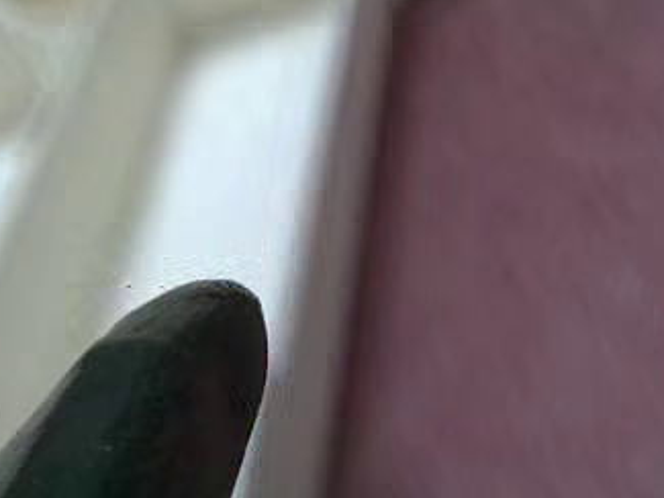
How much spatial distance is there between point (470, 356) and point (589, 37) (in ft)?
0.32

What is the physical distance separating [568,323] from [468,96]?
0.227ft

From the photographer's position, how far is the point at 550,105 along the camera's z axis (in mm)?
197

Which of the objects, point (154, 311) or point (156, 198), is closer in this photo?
point (154, 311)

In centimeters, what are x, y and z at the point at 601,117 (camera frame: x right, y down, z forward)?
(6.4, -3.1, 19.1)

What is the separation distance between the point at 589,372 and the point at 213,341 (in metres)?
0.09

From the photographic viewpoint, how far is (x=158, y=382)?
0.237 ft

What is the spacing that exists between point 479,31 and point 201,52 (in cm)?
7.4

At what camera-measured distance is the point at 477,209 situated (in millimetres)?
183

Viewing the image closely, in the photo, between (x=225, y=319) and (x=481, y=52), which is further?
(x=481, y=52)

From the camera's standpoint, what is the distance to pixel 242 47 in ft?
0.73

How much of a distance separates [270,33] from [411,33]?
38 mm

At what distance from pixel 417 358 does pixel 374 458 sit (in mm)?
22

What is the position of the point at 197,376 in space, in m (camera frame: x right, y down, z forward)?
(-0.012, 0.012, 0.078)

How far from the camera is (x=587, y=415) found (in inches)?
5.79

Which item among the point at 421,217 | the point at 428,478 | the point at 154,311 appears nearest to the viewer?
the point at 154,311

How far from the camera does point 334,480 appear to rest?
150 mm

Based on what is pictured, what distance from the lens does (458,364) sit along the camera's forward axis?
0.16 metres

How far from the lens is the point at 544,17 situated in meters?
0.21

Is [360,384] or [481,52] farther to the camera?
[481,52]

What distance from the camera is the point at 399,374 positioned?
16.0 centimetres

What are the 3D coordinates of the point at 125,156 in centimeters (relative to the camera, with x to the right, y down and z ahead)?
(-4.8, -2.2, 20.0)

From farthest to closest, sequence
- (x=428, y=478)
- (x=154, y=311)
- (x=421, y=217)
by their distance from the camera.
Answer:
(x=421, y=217) > (x=428, y=478) > (x=154, y=311)
